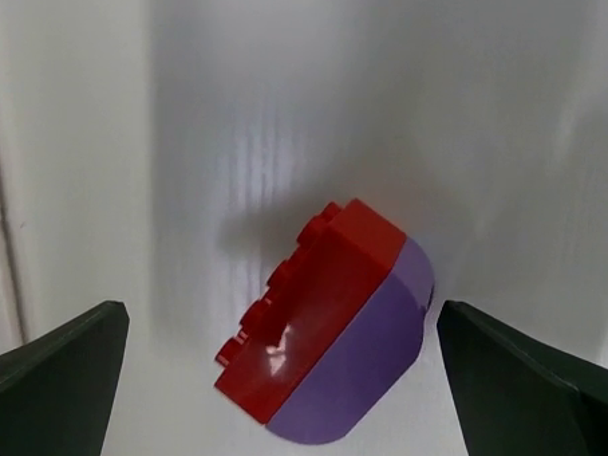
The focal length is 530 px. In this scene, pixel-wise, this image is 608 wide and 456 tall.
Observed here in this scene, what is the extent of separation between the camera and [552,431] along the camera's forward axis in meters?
0.088

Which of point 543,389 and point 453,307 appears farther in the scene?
point 453,307

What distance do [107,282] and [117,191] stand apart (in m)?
0.035

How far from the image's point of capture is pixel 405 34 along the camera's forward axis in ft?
0.458

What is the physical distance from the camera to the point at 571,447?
83 mm

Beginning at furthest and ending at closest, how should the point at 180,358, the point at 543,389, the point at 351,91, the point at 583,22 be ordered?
the point at 180,358 → the point at 351,91 → the point at 583,22 → the point at 543,389

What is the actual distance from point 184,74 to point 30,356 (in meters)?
0.095

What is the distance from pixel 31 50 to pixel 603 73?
17.1 cm

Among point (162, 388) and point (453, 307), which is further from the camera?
point (162, 388)

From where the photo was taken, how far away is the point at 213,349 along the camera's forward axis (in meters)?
0.185

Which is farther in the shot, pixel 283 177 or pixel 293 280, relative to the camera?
pixel 283 177

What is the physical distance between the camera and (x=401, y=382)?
0.167 meters

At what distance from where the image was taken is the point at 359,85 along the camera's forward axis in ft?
0.481

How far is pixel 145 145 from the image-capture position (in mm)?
171

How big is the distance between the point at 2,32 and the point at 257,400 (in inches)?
5.83

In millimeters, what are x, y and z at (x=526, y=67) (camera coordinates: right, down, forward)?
(56, -40, 133)

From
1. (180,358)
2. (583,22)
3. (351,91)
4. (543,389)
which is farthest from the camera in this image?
(180,358)

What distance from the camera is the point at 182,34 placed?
157mm

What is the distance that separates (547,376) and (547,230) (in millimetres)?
61

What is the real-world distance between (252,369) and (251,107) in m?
0.076

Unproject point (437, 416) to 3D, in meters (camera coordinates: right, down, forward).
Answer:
(0.042, 0.060, 0.167)

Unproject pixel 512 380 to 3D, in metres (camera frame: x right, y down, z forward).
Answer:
(0.041, 0.030, 0.104)

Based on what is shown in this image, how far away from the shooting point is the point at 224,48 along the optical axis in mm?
155
